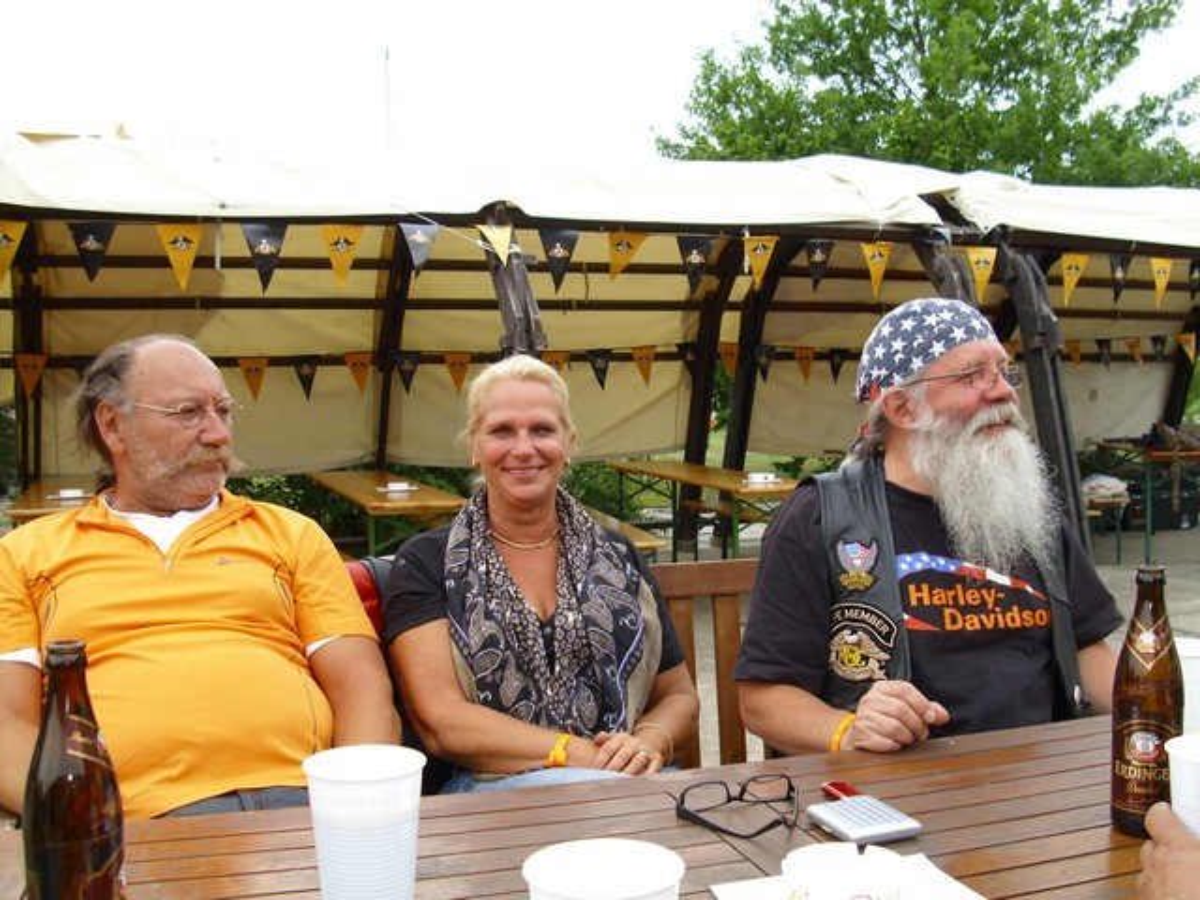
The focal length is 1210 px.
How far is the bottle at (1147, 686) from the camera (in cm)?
121.7
